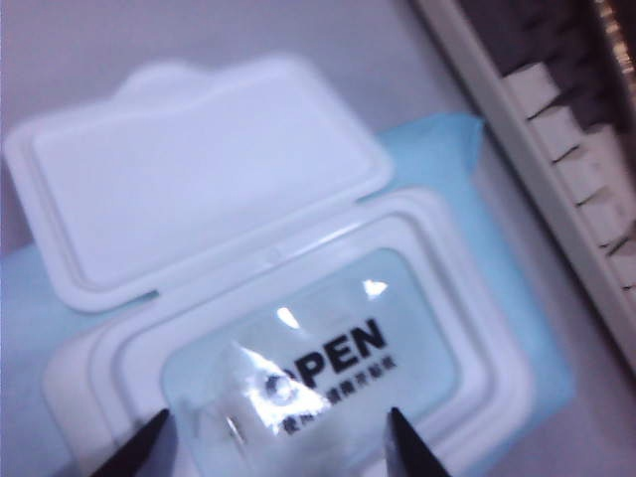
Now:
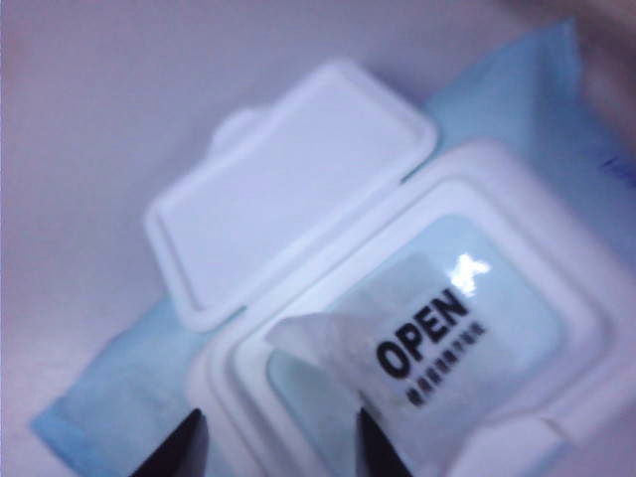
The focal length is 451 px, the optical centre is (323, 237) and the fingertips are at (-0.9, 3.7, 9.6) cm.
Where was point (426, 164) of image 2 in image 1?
[379, 194]
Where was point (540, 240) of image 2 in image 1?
[459, 293]
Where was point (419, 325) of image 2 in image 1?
[326, 354]
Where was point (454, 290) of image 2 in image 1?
[378, 322]
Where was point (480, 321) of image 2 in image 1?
[394, 356]
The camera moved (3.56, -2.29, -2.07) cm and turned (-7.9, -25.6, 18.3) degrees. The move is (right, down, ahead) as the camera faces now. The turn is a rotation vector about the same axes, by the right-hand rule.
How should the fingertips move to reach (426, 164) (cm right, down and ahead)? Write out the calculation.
Match in image 1: (379, 194)
Lens distortion: small
Corrected for the turn = (379, 194) rotated by (7.9, 25.6, -18.3) degrees = (581, 62)
Shift in x = 581 − 426 = 155 px
Pixels from centre = 581 − 323 = 258 px
Depth = (focal length × move right − pixels from centre × move ahead) ÷ shift = (451 × 3.56 − 258 × (-2.07)) ÷ 155 = (1605.56 − (-534.06)) ÷ 155 = 2139.62 ÷ 155 = 13.8 cm
Right of the camera = (x − centre x) × depth ÷ focal length = (426 − 323) × 13.8 ÷ 451 = 3.2 cm
Down from the camera = (y − centre y) × depth ÷ focal length = (164 − 237) × 13.8 ÷ 451 = -2.2 cm
From the fingertips = (right, down, depth) − fingertips = (3.2, -2.2, 13.8) − (-0.9, 3.7, 9.6) = (4.1, -5.9, 4.2) cm
Between the fingers? no
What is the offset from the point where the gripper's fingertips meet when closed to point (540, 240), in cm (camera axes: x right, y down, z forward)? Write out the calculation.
Match in image 1: (459, 293)
Lens distortion: small
Corrected for the turn = (459, 293) rotated by (7.9, 25.6, -18.3) degrees = (735, 140)
Shift in x = 735 − 540 = 195 px
Pixels from centre = 735 − 323 = 412 px
Depth = (focal length × move right − pixels from centre × move ahead) ÷ shift = (451 × 3.56 − 412 × (-2.07)) ÷ 195 = (1605.56 − (-852.84)) ÷ 195 = 2458.4 ÷ 195 = 12.6 cm
Right of the camera = (x − centre x) × depth ÷ focal length = (540 − 323) × 12.6 ÷ 451 = 6.1 cm
Down from the camera = (y − centre y) × depth ÷ focal length = (240 − 237) × 12.6 ÷ 451 = 0.1 cm
From the fingertips = (right, down, depth) − fingertips = (6.1, 0.1, 12.6) − (-0.9, 3.7, 9.6) = (7.0, -3.6, 3.0) cm
Between the fingers? no
